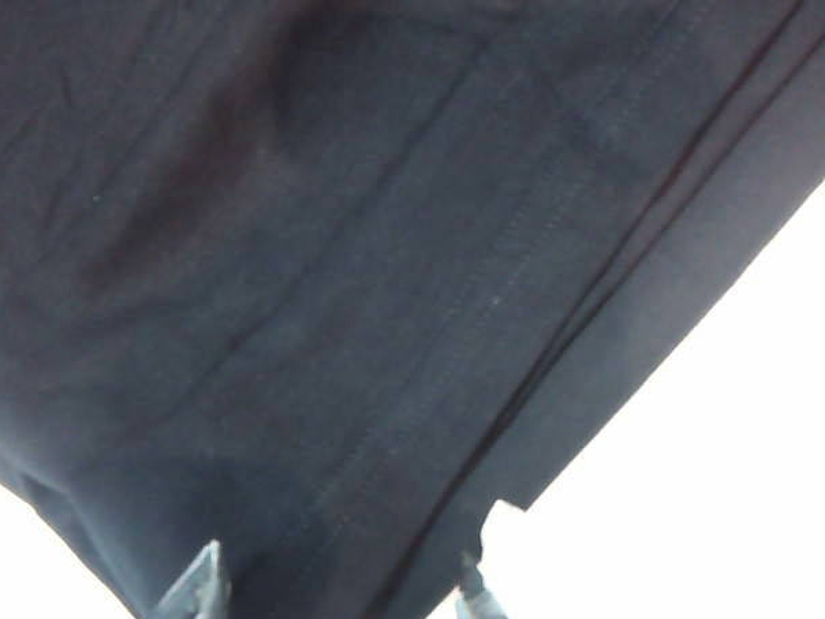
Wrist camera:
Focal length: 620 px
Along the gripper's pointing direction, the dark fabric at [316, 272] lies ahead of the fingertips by 6.0 cm.
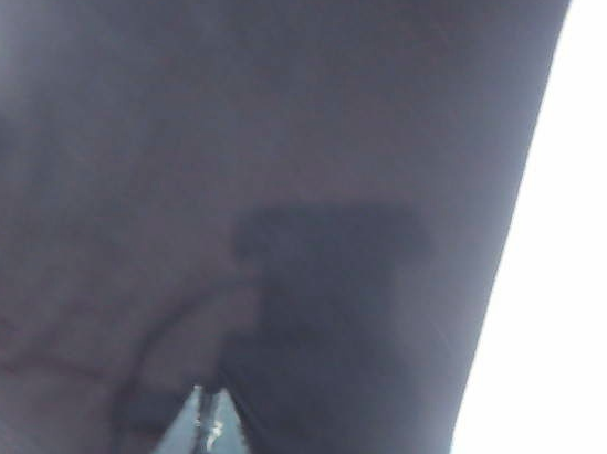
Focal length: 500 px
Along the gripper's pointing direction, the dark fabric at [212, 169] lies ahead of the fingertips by 17.7 cm.
